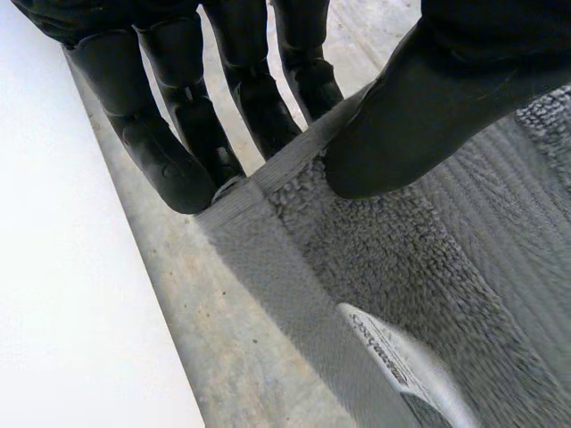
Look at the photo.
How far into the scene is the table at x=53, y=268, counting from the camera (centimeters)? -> approximately 41.5 cm
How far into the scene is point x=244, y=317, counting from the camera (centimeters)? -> approximately 57.5 cm
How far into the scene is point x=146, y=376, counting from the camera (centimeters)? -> approximately 46.8 cm
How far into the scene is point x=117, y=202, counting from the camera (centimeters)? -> approximately 65.7 cm
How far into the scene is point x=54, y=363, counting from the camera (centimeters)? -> approximately 35.0 cm
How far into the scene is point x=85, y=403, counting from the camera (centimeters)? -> approximately 35.8 cm
